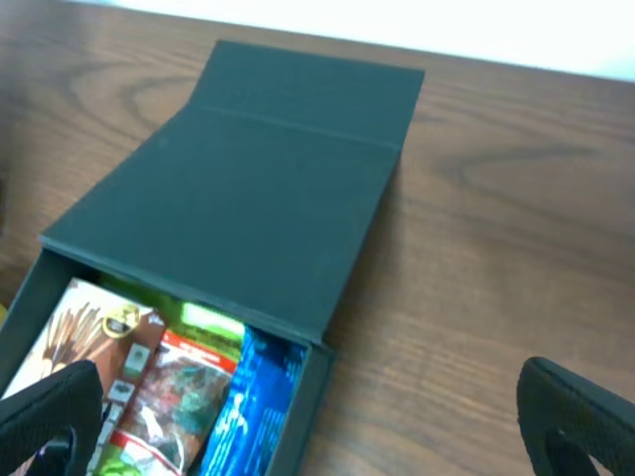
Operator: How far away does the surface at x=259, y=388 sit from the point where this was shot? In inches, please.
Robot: ~10.4 in.
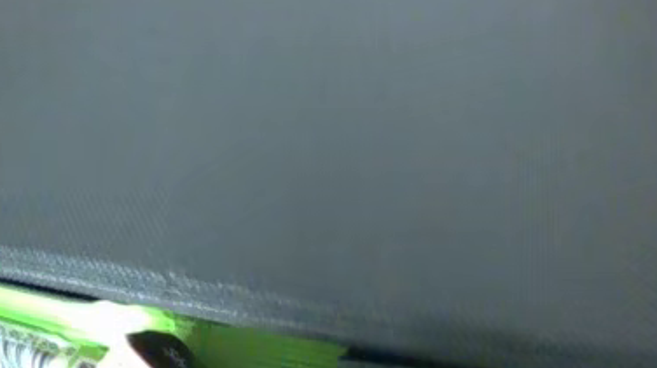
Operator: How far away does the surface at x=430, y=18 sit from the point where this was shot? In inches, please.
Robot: ~4.8 in.
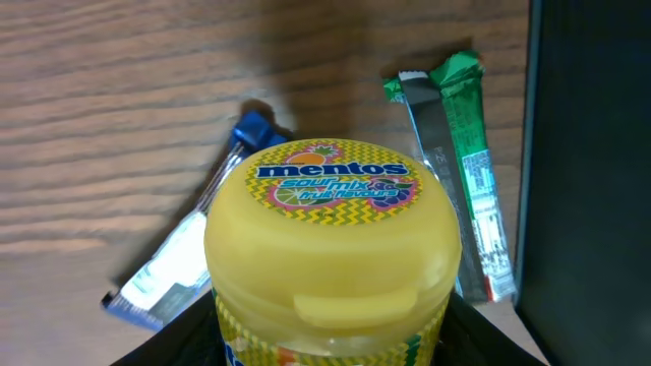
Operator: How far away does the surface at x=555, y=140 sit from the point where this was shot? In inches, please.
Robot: ~5.5 in.
